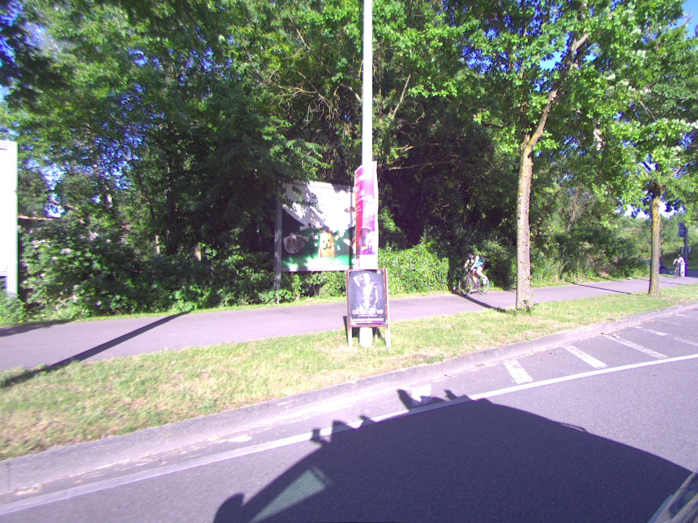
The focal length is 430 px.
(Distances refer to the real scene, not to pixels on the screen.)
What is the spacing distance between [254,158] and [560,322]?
26.8 feet

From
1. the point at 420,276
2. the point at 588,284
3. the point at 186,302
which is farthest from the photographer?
the point at 588,284

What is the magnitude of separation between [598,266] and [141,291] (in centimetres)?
2530

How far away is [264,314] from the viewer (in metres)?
9.46

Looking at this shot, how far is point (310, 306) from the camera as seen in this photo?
35.9 ft

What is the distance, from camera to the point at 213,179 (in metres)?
11.7

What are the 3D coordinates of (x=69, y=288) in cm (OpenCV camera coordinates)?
(-617, 57, 975)

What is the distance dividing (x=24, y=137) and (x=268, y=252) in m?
6.80

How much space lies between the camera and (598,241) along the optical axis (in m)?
31.6

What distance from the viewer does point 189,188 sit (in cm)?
1151

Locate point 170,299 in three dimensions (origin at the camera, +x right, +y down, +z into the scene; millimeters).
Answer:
(-4497, 920, 11079)

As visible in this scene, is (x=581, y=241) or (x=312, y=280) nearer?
(x=312, y=280)

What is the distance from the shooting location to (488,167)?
669 inches

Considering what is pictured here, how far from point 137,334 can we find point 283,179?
7328mm

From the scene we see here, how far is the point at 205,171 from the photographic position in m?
12.3

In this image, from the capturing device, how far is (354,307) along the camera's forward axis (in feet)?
22.6

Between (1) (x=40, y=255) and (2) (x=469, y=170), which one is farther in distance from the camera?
(2) (x=469, y=170)

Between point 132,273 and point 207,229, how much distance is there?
11.4 ft

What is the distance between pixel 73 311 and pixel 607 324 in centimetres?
1175

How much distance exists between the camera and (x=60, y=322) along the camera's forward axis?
26.8ft

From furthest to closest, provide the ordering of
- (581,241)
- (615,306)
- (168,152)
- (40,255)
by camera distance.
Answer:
(581,241), (168,152), (615,306), (40,255)

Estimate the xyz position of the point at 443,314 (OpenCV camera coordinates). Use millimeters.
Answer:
(2176, 1189, 9959)
